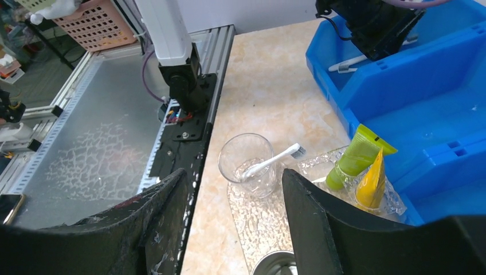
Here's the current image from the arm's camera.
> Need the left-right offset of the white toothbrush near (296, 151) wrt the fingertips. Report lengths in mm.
Roughly 63 mm right.
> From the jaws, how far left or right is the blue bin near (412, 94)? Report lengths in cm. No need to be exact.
That's 28 cm right.
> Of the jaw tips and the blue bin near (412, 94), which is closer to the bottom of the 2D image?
The jaw tips are nearer the bottom of the 2D image than the blue bin near (412, 94).
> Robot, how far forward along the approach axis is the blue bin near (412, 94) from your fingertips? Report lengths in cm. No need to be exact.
Around 24 cm forward.
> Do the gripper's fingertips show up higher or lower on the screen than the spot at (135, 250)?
In the image, the gripper's fingertips appear higher than the spot at (135, 250).
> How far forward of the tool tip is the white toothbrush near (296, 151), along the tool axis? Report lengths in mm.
87 mm ahead.
